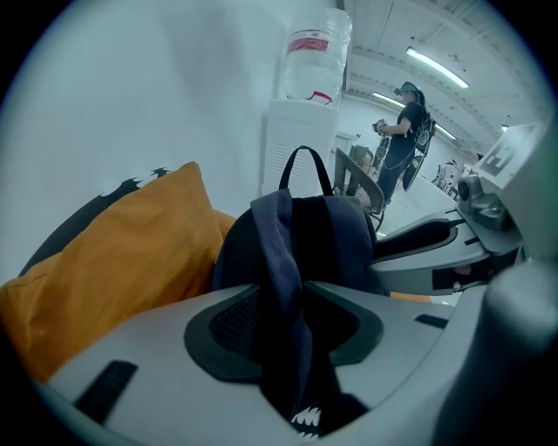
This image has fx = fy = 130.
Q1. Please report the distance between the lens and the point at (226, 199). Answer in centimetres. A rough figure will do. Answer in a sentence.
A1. Looking through the camera, the point at (226, 199) is about 48 centimetres away.

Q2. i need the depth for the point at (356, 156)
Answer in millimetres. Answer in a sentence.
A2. The z-distance from the camera to the point at (356, 156) is 2910 millimetres.

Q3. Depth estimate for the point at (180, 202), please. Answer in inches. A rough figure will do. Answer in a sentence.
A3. The point at (180, 202) appears at a camera distance of 6 inches.

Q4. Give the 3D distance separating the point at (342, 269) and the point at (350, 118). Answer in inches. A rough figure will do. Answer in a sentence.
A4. The segment joining the point at (342, 269) and the point at (350, 118) has a length of 235 inches.

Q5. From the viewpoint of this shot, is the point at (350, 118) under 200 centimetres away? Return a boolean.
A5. False

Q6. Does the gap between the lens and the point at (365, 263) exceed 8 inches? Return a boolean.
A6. False

